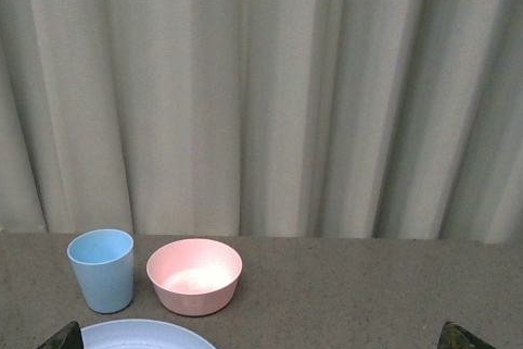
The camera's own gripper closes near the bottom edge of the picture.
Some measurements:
How far does the hand need to go straight ahead to be even with the table before pot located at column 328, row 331? Answer in mm. -> approximately 305 mm
Is the table before pot on the left or right of the gripper as seen in the photo? -> right
